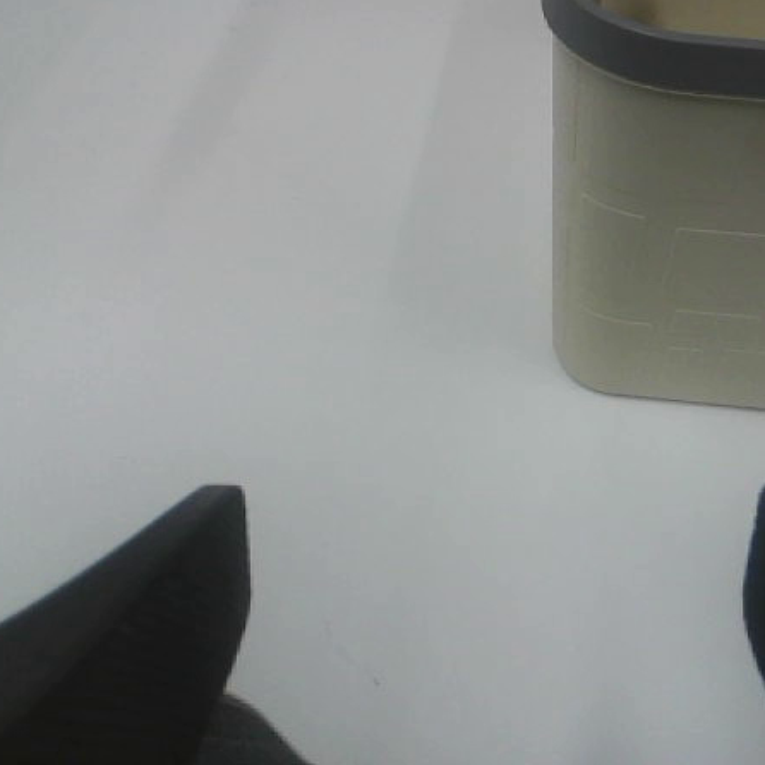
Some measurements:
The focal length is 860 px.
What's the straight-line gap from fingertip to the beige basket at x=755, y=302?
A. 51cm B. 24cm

B. 24cm

